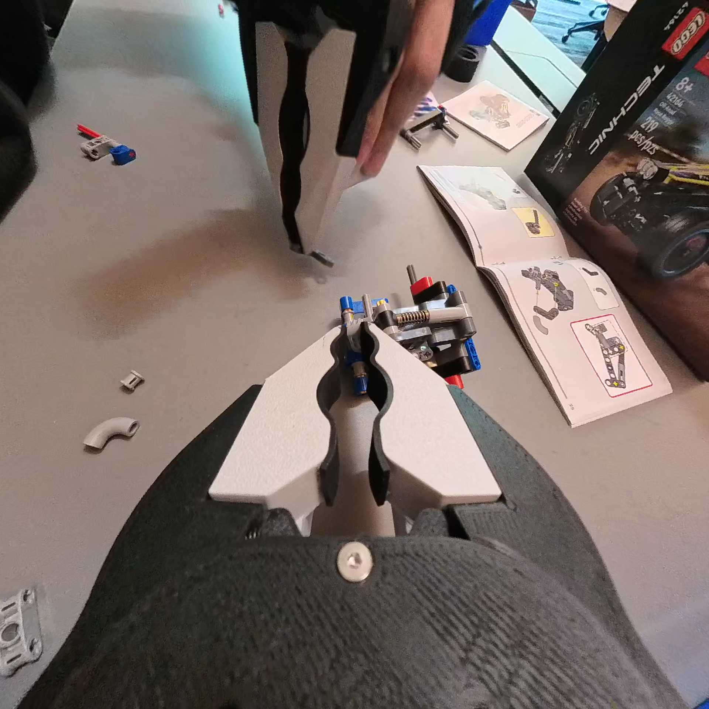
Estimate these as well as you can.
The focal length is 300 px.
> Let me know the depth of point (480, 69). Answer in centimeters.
45.0 centimeters.
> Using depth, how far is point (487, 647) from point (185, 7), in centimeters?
60.9 centimeters.
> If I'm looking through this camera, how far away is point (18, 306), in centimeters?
16.1 centimeters.
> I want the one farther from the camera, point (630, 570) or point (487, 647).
Point (630, 570).
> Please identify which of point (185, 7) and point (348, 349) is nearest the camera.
Point (348, 349).
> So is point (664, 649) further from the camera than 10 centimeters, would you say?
Yes.
